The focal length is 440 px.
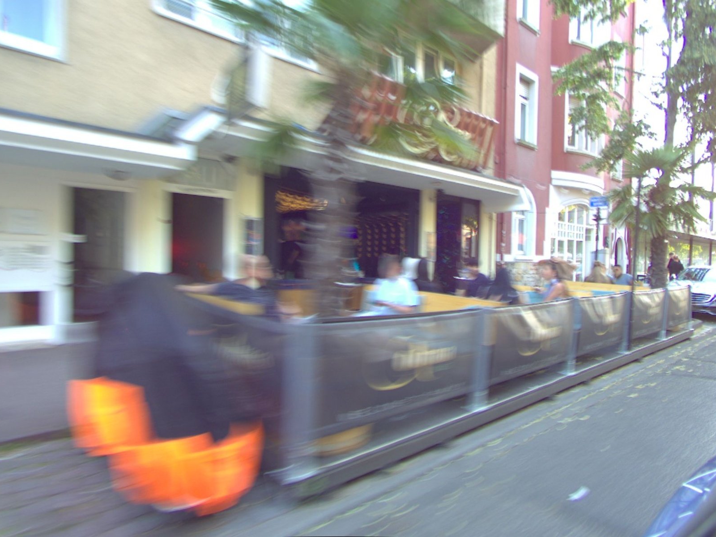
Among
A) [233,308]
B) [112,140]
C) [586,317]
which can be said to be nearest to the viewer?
[233,308]

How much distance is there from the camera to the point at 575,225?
16.8m

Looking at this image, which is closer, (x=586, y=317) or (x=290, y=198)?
(x=586, y=317)

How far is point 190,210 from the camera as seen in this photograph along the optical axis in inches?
368

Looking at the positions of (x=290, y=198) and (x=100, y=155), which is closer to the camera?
(x=100, y=155)

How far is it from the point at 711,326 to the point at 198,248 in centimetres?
1162

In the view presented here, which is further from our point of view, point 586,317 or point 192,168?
point 192,168

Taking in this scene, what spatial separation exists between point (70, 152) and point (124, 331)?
265 centimetres

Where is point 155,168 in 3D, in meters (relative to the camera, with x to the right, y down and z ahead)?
(-2.75, -1.30, 5.91)

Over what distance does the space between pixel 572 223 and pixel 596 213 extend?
4782 millimetres

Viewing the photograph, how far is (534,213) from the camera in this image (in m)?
14.8

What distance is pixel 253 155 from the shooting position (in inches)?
132

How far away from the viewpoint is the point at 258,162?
3.41 m

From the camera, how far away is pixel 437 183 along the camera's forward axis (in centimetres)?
1047

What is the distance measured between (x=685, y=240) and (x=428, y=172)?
2634cm

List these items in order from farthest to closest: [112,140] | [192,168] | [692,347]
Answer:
[692,347], [192,168], [112,140]

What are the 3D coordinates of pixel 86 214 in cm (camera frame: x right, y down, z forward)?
(-601, -115, 958)

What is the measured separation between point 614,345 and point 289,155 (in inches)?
235

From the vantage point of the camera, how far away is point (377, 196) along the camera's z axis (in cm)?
1209

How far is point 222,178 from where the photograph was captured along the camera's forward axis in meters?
7.48

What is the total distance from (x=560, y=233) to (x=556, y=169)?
2161 millimetres

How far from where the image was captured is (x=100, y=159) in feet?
17.5

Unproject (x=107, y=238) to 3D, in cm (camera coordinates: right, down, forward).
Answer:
(-474, -54, 821)
